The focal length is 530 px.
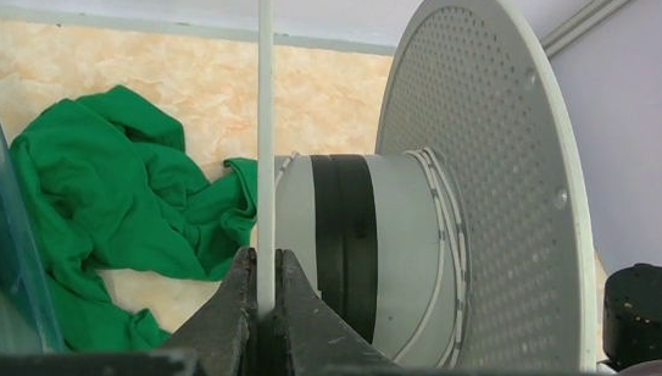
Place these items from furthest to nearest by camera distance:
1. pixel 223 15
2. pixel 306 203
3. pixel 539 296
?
1. pixel 223 15
2. pixel 306 203
3. pixel 539 296

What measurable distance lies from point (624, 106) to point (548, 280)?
0.867 meters

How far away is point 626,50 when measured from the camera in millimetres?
865

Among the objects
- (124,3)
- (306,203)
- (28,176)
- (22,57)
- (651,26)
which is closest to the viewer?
(306,203)

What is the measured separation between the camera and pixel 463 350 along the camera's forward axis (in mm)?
159

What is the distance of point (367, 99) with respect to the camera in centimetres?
71.8

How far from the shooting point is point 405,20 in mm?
777

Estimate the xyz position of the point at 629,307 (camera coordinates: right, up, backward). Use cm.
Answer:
(18.8, -7.6, -35.7)

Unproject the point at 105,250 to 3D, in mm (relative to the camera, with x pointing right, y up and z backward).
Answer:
(-186, -52, -415)

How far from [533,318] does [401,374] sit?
3.97 inches

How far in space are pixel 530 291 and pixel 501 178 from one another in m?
0.030

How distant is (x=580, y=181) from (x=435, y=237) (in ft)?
0.187

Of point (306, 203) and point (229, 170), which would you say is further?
point (229, 170)

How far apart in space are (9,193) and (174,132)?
0.186 meters

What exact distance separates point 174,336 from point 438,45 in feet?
0.445

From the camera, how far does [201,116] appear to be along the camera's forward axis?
1.864 ft

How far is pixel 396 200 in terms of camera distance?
0.167 metres

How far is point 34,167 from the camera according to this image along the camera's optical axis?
37.7 centimetres

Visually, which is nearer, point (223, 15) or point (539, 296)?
point (539, 296)

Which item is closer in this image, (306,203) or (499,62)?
(499,62)

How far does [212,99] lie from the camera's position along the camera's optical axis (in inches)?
23.07

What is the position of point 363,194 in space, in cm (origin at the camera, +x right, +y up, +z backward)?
(1.0, -0.2, -16.7)

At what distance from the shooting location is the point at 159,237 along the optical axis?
1.438ft
